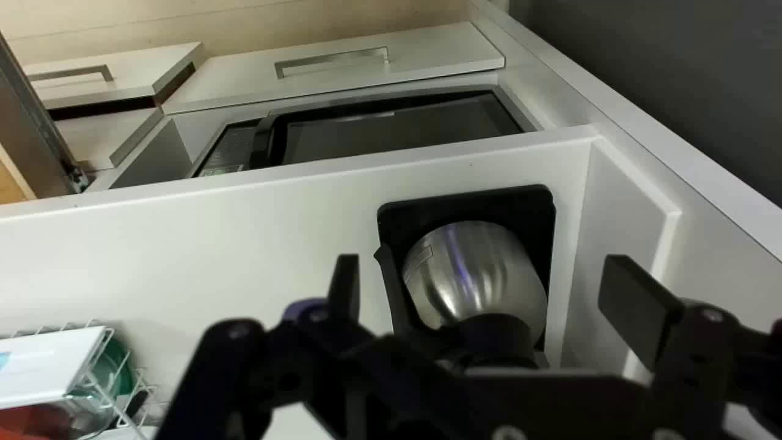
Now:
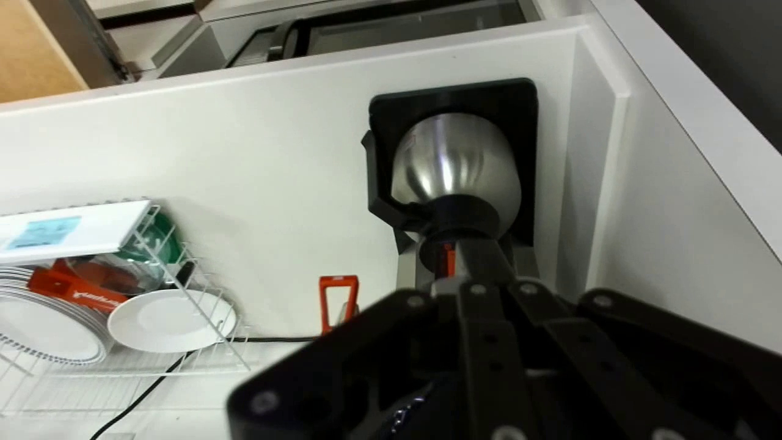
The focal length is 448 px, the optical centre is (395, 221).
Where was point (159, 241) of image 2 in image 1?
[112, 375]
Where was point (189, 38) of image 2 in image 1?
[150, 133]
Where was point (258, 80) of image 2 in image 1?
[251, 189]
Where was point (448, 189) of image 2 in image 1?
[478, 309]
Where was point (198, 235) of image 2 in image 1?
[157, 359]
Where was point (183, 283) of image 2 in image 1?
[134, 419]
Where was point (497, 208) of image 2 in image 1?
[529, 324]
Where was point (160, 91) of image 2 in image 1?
[127, 203]
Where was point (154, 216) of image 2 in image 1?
[106, 343]
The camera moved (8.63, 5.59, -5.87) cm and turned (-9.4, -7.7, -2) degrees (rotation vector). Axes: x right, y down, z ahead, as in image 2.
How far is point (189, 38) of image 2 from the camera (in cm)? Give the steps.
Match in image 1: (150, 133)
Lens distortion: small
Without the rotation = (150, 133) rotated by (9.4, 7.7, 2) degrees = (218, 54)
Shift in x = 218 - 189 = 29 px
Pixels from centre = 218 - 395 = -177 px
Depth = (focal length · move right - pixels from centre · move ahead) / shift = (448 · 8.63 - (-177) · (-5.87)) / 29 = (3866.24 - 1038.99) / 29 = 2827.25 / 29 = 97.5 cm
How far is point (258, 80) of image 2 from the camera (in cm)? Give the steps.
Match in image 1: (251, 189)
Lens distortion: small
Without the rotation = (251, 189) rotated by (9.4, 7.7, 2) degrees = (315, 112)
Shift in x = 315 - 258 = 57 px
Pixels from centre = 315 - 395 = -80 px
Depth = (focal length · move right - pixels from centre · move ahead) / shift = (448 · 8.63 - (-80) · (-5.87)) / 57 = (3866.24 - 469.6) / 57 = 3396.64 / 57 = 59.6 cm
